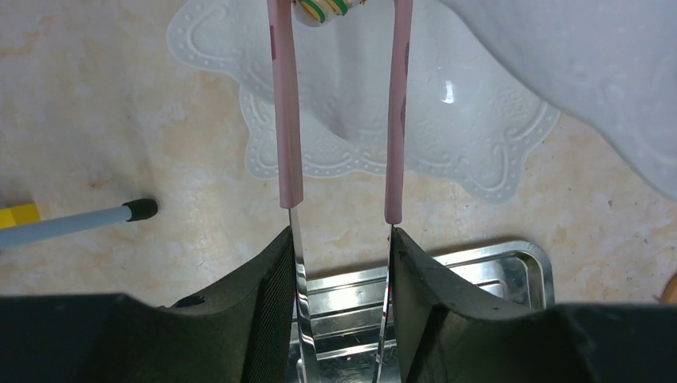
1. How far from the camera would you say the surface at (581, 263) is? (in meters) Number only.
0.342
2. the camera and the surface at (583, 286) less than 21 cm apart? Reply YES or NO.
NO
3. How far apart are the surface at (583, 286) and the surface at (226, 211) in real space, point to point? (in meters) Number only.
0.364
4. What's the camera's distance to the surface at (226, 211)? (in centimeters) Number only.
32.5
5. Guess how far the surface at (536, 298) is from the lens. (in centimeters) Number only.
34.1
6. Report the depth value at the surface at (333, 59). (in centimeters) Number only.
17.6
